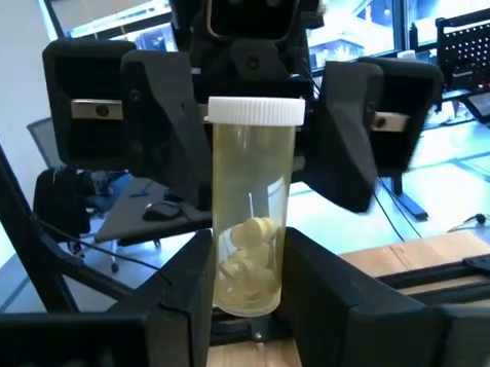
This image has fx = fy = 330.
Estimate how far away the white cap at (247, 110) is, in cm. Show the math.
True size ≈ 2.6 cm
Opposite edges: (208, 110), (304, 112)
Size in the image = √((304 − 208)² + (112 − 110)²) = 96 px
Depth = focal length × true size / size in the image = 330 × 2.6 / 96 = 8.9 cm
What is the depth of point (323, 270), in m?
0.075
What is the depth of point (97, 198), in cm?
235.8
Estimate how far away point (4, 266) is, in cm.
281.7
